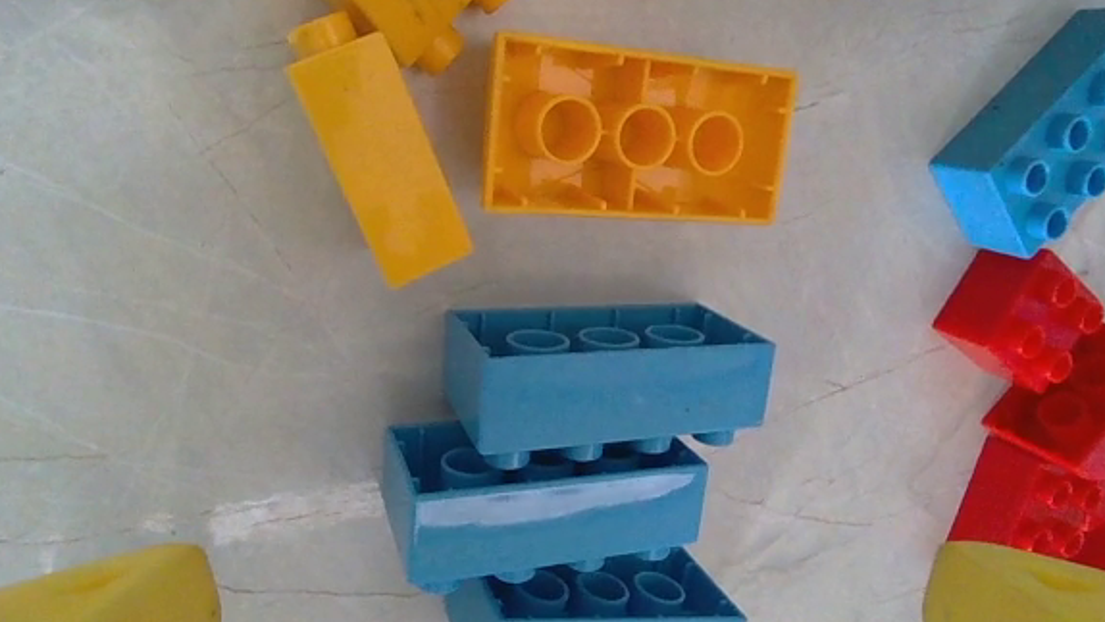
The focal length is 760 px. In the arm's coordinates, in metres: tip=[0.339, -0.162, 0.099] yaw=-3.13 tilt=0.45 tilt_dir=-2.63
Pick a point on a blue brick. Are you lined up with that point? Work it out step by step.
Blue brick: pixel (522, 399)
Going straight down, the gripper lands at: (447, 409)
Offset right in the picture: about 0.011 m
Offset up in the picture: about 0.005 m
Picture right, in the arm's axes = (cos(yaw), sin(yaw)) = (cos(-3.13), sin(-3.13)) = (-1.000, -0.012)
Picture up, in the arm's axes = (-sin(yaw), cos(yaw)) = (0.012, -1.000)
Move = offset right * picture right + offset up * picture up = 0.011 * (-1.000, -0.012) + 0.005 * (0.012, -1.000) = (-0.011, -0.005) m
Goal = tip + move = (0.339, -0.162) + (-0.011, -0.005) = (0.328, -0.167) m
Distance to move = sqrt((-0.011)^2 + (-0.005)^2) = 0.012 m
Lined up (within 0.02 m)? 0.012 < 0.02, so yes
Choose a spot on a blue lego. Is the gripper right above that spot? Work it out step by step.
Blue lego: pixel (1082, 106)
Going straight down, the gripper lands at: (447, 409)
Offset right in the picture: about 0.166 m
Offset up in the picture: about 0.056 m
Picture right, in the arm's axes = (cos(yaw), sin(yaw)) = (cos(-3.13), sin(-3.13)) = (-1.000, -0.012)
Picture up, in the arm's axes = (-sin(yaw), cos(yaw)) = (0.012, -1.000)
Move = offset right * picture right + offset up * picture up = 0.166 * (-1.000, -0.012) + 0.056 * (0.012, -1.000) = (-0.165, -0.058) m
Goal = tip + move = (0.339, -0.162) + (-0.165, -0.058) = (0.174, -0.220) m
Distance to move = sqrt((-0.165)^2 + (-0.058)^2) = 0.175 m
Lined up (within 0.02 m)? 0.175 >= 0.02, so no
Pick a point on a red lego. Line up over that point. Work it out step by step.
Red lego: pixel (1019, 314)
Going straight down, the gripper lands at: (447, 409)
Offset right in the picture: about 0.155 m
Offset up in the picture: about 0.002 m
Picture right, in the arm's axes = (cos(yaw), sin(yaw)) = (cos(-3.13), sin(-3.13)) = (-1.000, -0.012)
Picture up, in the arm's axes = (-sin(yaw), cos(yaw)) = (0.012, -1.000)
Move = offset right * picture right + offset up * picture up = 0.155 * (-1.000, -0.012) + 0.002 * (0.012, -1.000) = (-0.155, -0.004) m
Goal = tip + move = (0.339, -0.162) + (-0.155, -0.004) = (0.184, -0.166) m
Distance to move = sqrt((-0.155)^2 + (-0.004)^2) = 0.155 m
Lined up before the move (within 0.02 m)? 0.155 >= 0.02, so no
